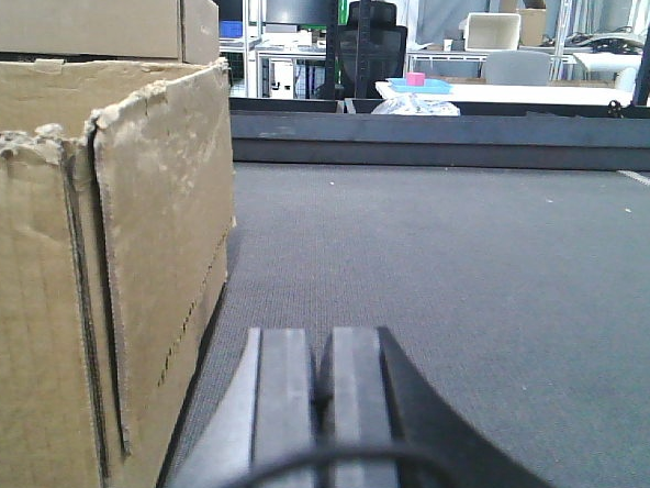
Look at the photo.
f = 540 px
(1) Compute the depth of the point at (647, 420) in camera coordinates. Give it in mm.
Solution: Roughly 350 millimetres.
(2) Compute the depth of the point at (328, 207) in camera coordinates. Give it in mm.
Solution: Roughly 721 millimetres.
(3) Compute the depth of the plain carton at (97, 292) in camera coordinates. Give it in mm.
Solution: Roughly 191 millimetres.
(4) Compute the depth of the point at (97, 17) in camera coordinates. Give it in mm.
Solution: Roughly 868 millimetres.
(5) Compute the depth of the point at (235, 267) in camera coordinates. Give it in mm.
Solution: Roughly 542 millimetres.
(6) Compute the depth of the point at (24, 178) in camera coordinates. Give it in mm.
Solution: Roughly 167 millimetres.
